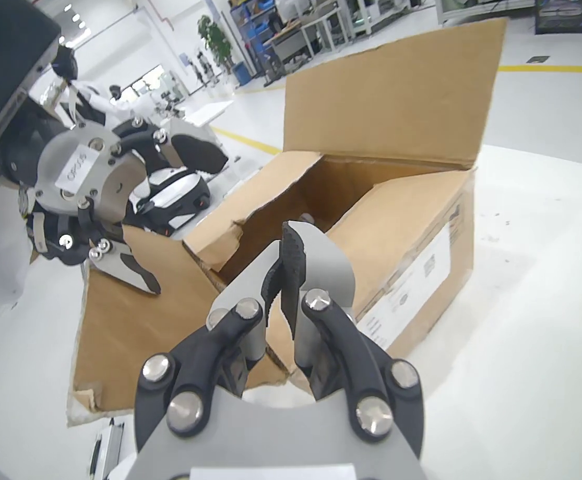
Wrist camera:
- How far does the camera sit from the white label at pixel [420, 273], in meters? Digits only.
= 0.210
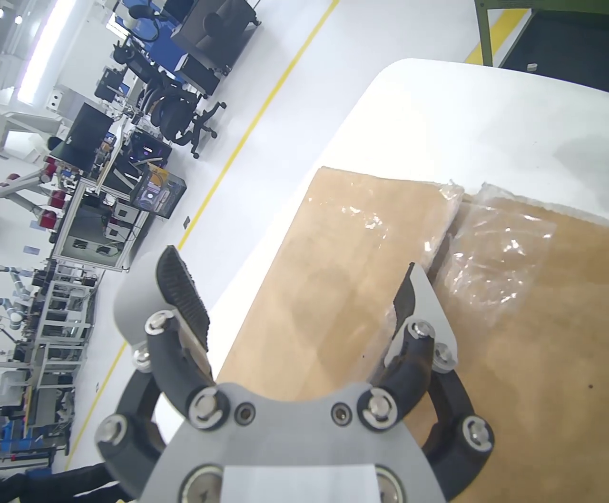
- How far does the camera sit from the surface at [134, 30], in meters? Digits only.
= 2.283
